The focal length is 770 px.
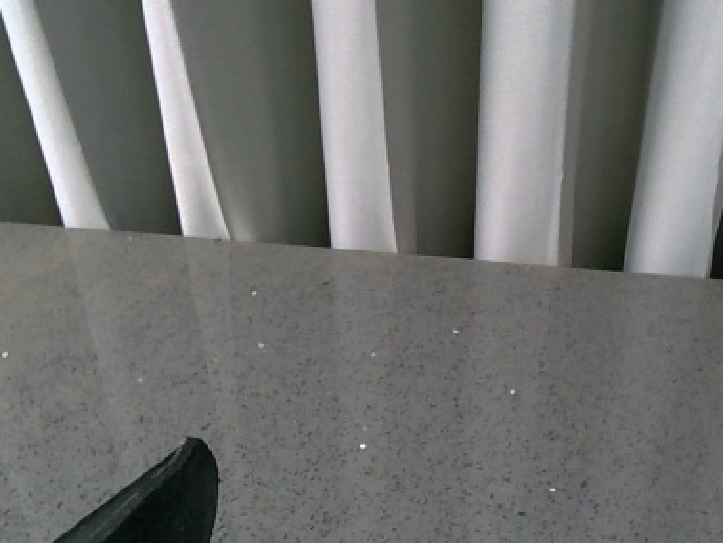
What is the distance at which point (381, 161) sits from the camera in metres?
0.628

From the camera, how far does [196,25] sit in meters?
0.596

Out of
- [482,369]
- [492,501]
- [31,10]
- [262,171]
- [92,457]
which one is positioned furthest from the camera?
[262,171]

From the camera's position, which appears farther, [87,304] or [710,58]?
[87,304]

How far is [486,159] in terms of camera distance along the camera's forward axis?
2.048 ft

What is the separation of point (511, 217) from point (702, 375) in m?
0.208

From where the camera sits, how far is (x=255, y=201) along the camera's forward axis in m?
0.697

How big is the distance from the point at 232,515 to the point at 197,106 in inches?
13.34

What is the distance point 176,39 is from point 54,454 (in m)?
0.311

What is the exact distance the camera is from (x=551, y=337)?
55.7cm

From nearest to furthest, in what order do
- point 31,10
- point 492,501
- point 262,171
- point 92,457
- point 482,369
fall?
1. point 492,501
2. point 92,457
3. point 482,369
4. point 31,10
5. point 262,171

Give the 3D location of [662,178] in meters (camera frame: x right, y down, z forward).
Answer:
(0.243, -0.075, 0.596)

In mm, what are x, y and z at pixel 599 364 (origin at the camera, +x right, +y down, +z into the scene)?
(169, 66, 524)

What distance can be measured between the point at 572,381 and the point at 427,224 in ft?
0.750

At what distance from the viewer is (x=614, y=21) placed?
0.558 m

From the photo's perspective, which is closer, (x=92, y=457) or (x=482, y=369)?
(x=92, y=457)

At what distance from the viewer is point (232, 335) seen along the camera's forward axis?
58.1cm

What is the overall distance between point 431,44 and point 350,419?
300mm

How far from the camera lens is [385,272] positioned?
65.7cm

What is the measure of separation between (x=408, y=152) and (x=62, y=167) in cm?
30.5

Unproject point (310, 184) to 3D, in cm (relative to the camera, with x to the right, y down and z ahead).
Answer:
(-4.4, -7.8, 70.7)

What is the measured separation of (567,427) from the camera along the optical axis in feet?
1.527
